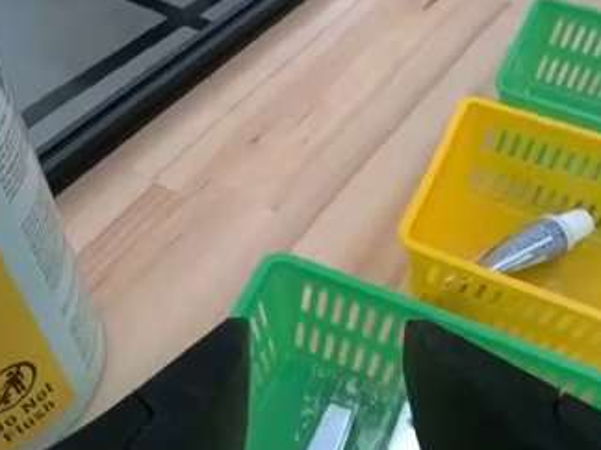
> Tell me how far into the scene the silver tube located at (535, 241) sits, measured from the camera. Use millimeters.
298 mm
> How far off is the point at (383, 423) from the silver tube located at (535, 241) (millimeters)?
118 mm
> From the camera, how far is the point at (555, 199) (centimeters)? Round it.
33 cm
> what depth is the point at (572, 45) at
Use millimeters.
398 mm
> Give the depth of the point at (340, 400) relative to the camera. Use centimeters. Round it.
26 cm
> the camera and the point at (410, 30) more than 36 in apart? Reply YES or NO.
NO
